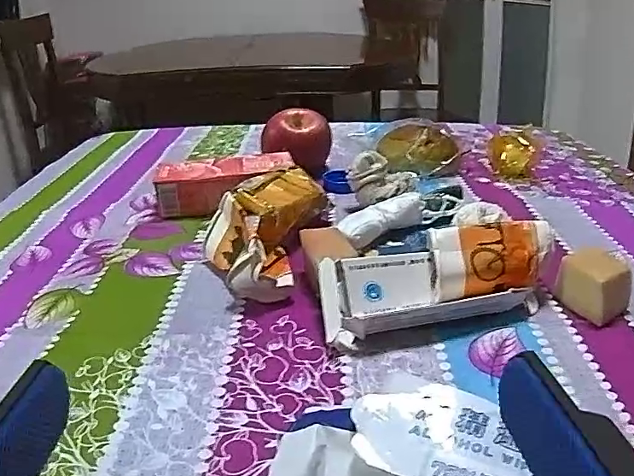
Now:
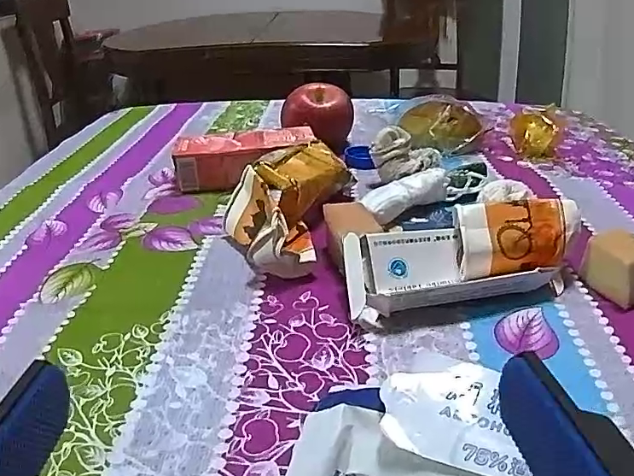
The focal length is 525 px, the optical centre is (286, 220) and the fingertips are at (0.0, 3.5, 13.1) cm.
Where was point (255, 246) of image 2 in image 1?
[234, 271]
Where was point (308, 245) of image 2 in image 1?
[286, 270]
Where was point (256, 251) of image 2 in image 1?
[235, 276]
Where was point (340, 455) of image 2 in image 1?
[314, 474]
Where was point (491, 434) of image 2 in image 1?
[460, 451]
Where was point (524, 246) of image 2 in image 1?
[497, 268]
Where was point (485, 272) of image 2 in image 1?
[458, 294]
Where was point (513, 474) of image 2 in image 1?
out of view
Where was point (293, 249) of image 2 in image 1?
[271, 274]
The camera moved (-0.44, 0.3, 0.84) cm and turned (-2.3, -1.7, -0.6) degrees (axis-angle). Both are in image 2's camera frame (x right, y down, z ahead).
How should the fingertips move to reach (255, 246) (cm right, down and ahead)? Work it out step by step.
In image 1: (234, 271)
Lens distortion: small
Corrected for the turn = (234, 271) rotated by (2.3, 1.7, 0.6) degrees = (249, 249)
Disparity in x = 249 - 255 = -6 px, too small to triangulate
Estimated depth ≈ 32.1 cm
Right of the camera = (x - centre x) * depth / focal length = (255 - 286) * 32.1 / 525 = -1.9 cm
Down from the camera = (y - centre y) * depth / focal length = (246 - 220) * 32.1 / 525 = 1.6 cm
From the fingertips = (right, down, depth) - fingertips = (-1.9, 1.6, 32.1) - (0.0, 3.5, 13.1) = (-1.9, -1.9, 19.0) cm
Would closing now pinch that exact spot? no
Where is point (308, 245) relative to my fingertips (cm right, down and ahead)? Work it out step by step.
In image 1: (286, 270)
Lens distortion: small
Corrected for the turn = (286, 270) rotated by (2.3, 1.7, 0.6) degrees = (301, 249)
Disparity in x = 301 - 308 = -7 px, too small to triangulate
Estimated depth ≈ 33.7 cm
Right of the camera = (x - centre x) * depth / focal length = (308 - 286) * 33.7 / 525 = 1.4 cm
Down from the camera = (y - centre y) * depth / focal length = (245 - 220) * 33.7 / 525 = 1.6 cm
From the fingertips = (right, down, depth) - fingertips = (1.4, 1.6, 33.7) - (0.0, 3.5, 13.1) = (1.4, -1.9, 20.6) cm
Would closing now pinch that exact spot? no
